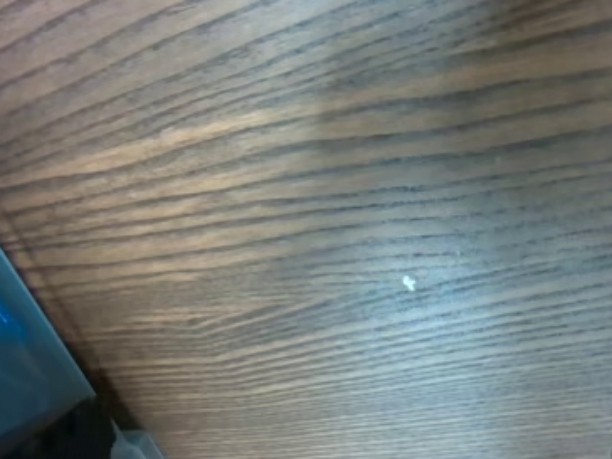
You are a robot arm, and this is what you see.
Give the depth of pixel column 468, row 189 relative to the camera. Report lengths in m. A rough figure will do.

0.16 metres

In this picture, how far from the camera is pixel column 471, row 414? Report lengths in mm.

209 millimetres

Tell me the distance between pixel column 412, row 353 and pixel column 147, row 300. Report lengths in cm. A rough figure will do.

11 centimetres

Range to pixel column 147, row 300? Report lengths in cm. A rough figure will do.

22 centimetres

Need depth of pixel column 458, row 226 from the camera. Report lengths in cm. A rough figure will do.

17 centimetres

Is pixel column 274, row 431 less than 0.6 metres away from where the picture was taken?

yes

